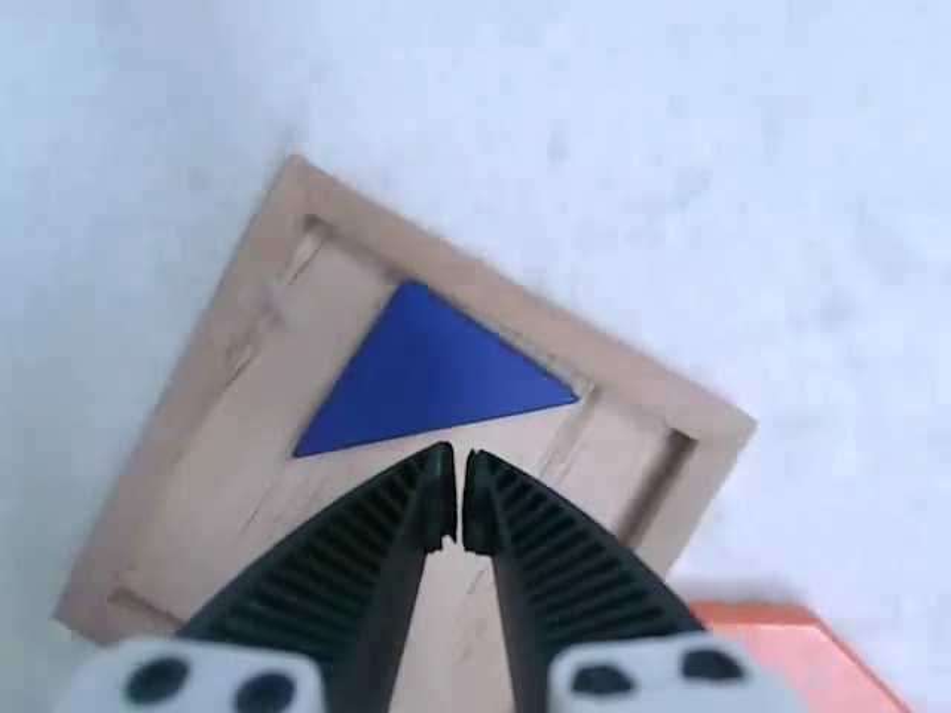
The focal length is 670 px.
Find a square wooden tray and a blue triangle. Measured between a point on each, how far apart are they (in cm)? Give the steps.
Square wooden tray: pixel (225, 462), depth ≈ 15.8 cm
Blue triangle: pixel (424, 379), depth ≈ 15.6 cm
Offset across the image ≈ 5.1 cm
Depth offset = 15.8 − 15.6 = 0.2 cm
Distance = √(offset across the image² + depth offset²) = √(5.1² + 0.2²) = 5.1 cm
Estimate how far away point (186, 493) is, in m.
0.158
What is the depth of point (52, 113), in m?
0.152
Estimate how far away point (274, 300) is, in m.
0.152
